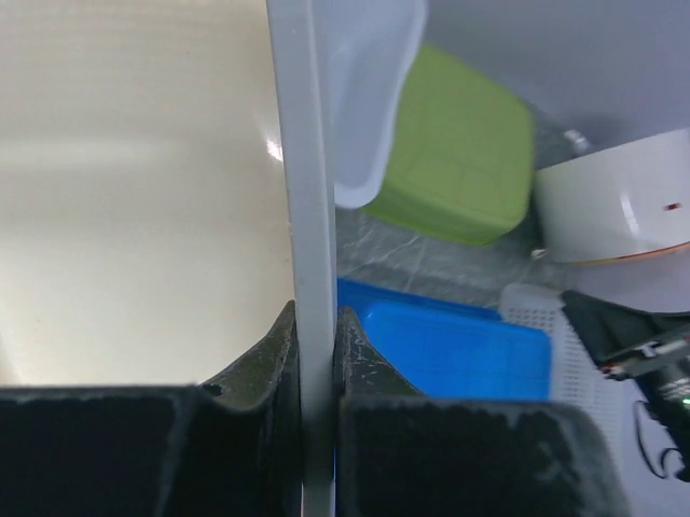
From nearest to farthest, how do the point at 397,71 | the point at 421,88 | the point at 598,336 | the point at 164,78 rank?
1. the point at 164,78
2. the point at 598,336
3. the point at 397,71
4. the point at 421,88

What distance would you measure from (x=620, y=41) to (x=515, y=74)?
6.34 inches

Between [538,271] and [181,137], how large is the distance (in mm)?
773

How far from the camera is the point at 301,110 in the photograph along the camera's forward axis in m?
0.100

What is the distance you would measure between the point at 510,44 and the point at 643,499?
0.823 metres

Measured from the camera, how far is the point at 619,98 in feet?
2.543

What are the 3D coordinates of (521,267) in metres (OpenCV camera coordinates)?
(0.337, 0.012, 0.798)

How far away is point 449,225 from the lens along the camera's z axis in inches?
26.06

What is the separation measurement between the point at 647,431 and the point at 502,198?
0.506m

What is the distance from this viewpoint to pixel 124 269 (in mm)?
218

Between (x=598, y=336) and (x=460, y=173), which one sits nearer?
(x=598, y=336)

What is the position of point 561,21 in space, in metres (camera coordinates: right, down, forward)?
(0.330, -0.365, 0.633)

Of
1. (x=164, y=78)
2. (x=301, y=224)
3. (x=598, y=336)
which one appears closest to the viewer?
(x=301, y=224)

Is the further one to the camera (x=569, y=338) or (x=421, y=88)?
(x=569, y=338)

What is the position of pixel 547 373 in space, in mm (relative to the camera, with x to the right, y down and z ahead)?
(300, 165, 618)

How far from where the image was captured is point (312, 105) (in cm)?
10.0

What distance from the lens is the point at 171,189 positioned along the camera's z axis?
0.214 metres

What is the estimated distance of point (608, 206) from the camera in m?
0.631

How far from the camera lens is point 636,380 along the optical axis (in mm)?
431

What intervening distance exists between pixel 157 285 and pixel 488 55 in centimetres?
71.3

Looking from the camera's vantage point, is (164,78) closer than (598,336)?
Yes

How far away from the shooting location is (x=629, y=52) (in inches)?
26.43

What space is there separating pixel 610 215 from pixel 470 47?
35.9 cm
